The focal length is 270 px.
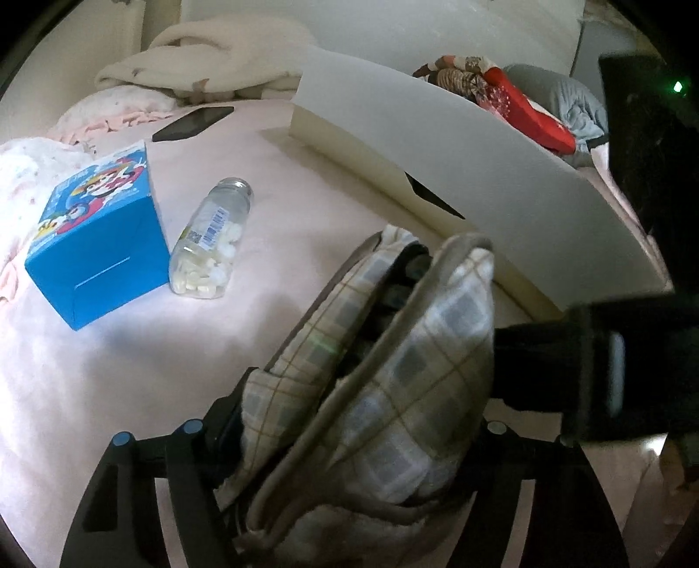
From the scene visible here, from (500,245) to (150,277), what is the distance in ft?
0.641

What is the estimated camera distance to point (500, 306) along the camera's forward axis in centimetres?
16.0

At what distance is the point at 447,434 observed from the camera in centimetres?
5.7

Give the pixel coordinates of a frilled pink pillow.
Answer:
(109, 114)

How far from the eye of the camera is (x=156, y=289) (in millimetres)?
127

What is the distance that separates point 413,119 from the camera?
131 mm

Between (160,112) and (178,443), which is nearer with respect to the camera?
(178,443)

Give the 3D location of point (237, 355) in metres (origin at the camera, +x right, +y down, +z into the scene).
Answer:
(-0.049, 0.025, 0.114)

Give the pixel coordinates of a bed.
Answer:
[131, 393]

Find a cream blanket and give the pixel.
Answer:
(210,57)

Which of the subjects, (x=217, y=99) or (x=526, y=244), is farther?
(x=217, y=99)

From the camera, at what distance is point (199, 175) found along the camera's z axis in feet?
0.674

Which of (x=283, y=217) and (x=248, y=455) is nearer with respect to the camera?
(x=248, y=455)

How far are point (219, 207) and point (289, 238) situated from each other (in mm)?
50

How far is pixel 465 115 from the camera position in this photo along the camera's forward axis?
0.108m

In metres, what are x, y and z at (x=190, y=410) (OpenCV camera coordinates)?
(-0.066, 0.047, 0.094)

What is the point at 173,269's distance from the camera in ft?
0.388

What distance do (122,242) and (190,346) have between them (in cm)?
6.3

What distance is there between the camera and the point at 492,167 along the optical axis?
11.2 centimetres

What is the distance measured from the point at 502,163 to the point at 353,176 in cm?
15.0
